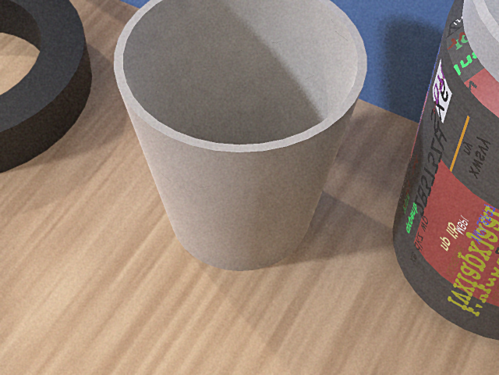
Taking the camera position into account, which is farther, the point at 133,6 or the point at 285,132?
the point at 133,6

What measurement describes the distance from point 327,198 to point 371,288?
46mm

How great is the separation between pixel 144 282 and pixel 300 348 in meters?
0.067

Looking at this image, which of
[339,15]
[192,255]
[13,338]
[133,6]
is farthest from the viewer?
[133,6]

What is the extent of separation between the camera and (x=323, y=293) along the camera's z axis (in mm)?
317

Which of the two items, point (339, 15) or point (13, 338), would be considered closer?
point (339, 15)

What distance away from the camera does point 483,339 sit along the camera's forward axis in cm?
30.5

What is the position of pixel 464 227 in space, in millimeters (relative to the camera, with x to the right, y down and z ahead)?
(70, 13, 263)

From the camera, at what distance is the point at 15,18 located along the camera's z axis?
0.391 m

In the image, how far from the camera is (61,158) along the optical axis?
35.6 centimetres

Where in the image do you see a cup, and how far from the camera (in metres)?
(240, 100), 0.331 metres

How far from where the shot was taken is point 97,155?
1.172 feet

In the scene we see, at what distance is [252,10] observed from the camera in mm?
301

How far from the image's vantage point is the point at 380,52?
352 millimetres

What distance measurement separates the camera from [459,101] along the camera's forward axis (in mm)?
236

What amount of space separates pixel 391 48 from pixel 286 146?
12.3 centimetres

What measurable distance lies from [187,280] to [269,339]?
4.1cm

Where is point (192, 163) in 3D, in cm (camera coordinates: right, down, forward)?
(-1.8, -0.7, 25.5)
